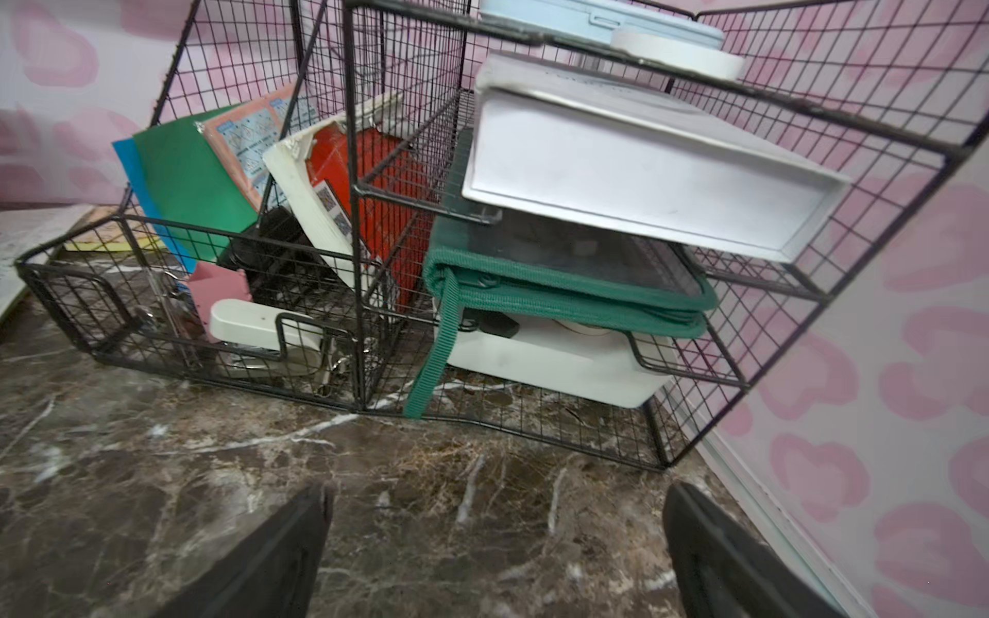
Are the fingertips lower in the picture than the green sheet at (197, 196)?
yes

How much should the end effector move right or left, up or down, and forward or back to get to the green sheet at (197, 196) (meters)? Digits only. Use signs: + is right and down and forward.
[-0.236, -0.040, 0.220]

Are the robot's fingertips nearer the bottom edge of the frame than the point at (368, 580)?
no

